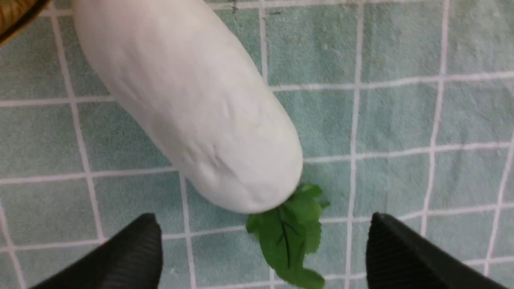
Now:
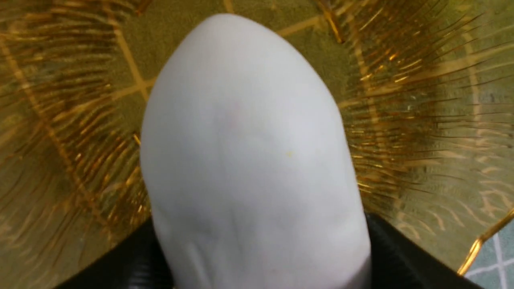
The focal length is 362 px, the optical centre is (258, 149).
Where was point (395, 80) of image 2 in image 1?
out of view
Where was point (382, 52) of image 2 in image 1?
out of view
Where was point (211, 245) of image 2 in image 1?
moved
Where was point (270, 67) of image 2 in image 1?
out of view
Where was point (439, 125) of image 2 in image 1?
out of view
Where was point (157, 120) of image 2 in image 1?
moved
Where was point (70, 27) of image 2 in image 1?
out of view
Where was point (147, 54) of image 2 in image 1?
out of view
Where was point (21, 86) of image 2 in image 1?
out of view
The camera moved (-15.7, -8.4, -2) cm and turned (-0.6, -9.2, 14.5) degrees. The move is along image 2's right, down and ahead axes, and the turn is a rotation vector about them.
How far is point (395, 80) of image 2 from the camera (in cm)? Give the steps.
Match in image 1: out of view, so can't triangulate
Estimated depth ≈ 16.6 cm
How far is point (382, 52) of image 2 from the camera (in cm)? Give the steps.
Match in image 1: out of view, so can't triangulate
Estimated depth ≈ 16.2 cm
